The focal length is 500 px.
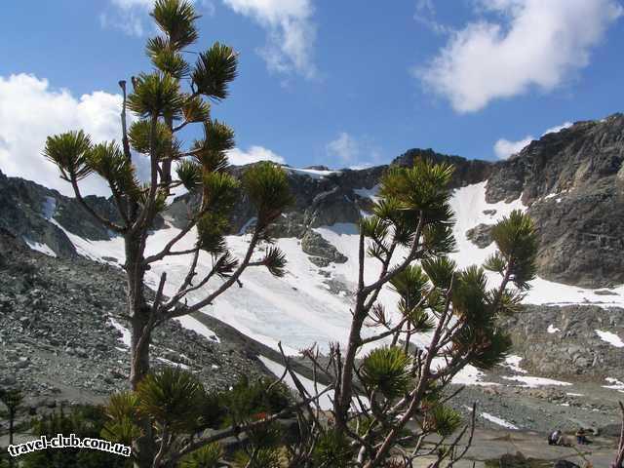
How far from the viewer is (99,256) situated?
2933 inches

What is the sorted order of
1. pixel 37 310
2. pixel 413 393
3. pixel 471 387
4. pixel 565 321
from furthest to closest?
1. pixel 565 321
2. pixel 471 387
3. pixel 37 310
4. pixel 413 393

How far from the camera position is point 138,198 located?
402 cm

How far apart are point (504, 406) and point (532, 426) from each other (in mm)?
5386

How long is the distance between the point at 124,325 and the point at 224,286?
2715 cm

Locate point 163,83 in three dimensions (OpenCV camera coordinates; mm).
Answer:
(-1059, -1072, 3582)

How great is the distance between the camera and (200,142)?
4.33 metres

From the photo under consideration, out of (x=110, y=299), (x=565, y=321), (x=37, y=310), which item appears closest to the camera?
(x=37, y=310)

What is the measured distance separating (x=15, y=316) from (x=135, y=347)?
75.6 ft

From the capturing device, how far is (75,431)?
6.18m

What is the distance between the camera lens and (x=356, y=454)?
10.8 ft

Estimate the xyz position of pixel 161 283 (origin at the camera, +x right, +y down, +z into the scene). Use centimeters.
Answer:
(-92, 30, 306)

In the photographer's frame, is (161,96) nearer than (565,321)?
Yes

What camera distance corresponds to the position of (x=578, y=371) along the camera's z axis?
202 feet

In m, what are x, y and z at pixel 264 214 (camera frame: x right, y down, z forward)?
(-0.34, -0.14, 3.58)

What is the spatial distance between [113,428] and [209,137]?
93.5 inches

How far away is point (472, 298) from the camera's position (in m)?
2.84

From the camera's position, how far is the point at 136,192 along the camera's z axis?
3926 mm

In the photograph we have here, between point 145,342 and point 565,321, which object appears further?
point 565,321

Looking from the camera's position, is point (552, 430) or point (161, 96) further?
point (552, 430)

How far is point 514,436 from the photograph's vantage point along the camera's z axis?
2723cm

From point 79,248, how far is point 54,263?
41528 millimetres

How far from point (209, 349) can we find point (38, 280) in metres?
11.1
